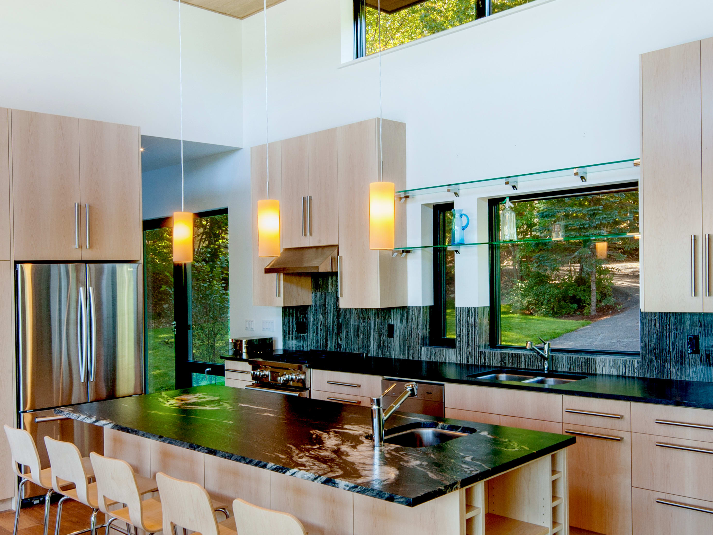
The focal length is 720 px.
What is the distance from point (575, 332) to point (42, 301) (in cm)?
354

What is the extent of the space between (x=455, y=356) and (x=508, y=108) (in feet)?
5.69

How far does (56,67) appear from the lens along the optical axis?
5766 millimetres

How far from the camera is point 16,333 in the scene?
5.01m

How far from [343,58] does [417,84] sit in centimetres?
86

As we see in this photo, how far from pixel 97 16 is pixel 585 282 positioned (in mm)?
4255

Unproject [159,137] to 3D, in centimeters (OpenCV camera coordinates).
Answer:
(-161, -106, 631)

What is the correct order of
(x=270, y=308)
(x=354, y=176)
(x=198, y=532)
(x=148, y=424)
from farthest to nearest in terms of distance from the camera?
(x=270, y=308), (x=354, y=176), (x=148, y=424), (x=198, y=532)

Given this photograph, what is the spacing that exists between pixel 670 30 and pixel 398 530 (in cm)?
315

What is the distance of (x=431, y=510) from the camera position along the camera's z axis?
90.7 inches

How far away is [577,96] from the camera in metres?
4.42

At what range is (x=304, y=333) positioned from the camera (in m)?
6.34

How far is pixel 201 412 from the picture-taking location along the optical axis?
3553 millimetres

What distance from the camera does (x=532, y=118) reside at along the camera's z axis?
467 cm

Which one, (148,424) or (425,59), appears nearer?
(148,424)

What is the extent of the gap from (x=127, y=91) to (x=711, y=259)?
15.2 feet

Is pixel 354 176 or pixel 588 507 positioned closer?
pixel 588 507

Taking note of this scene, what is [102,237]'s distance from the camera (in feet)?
17.8

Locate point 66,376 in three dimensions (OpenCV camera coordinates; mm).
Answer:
(-1969, 758, 5149)

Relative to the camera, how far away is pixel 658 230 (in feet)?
12.0

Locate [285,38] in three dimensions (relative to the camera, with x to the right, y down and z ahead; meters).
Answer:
(-0.58, -1.96, 6.52)

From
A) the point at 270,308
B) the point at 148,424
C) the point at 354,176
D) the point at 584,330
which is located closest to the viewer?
the point at 148,424

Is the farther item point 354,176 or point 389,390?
point 354,176
